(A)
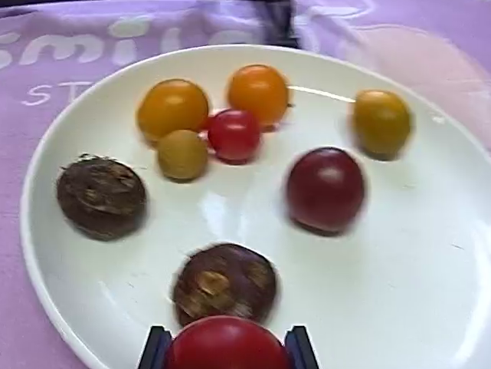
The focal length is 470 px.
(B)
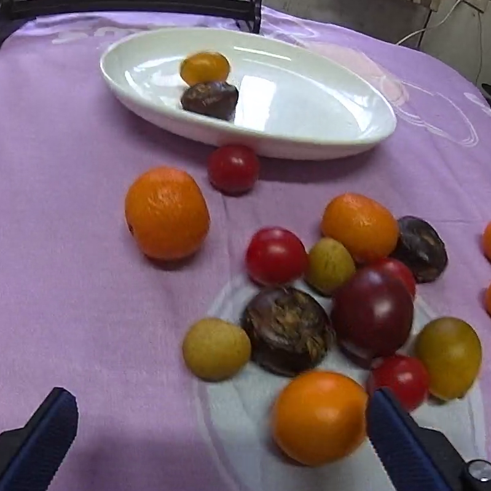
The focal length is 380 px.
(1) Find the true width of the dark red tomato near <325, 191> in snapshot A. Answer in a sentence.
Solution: I'd put it at 3.9 centimetres.
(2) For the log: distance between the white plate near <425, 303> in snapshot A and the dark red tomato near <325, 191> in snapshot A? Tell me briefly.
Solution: Straight line: 7.5 centimetres.
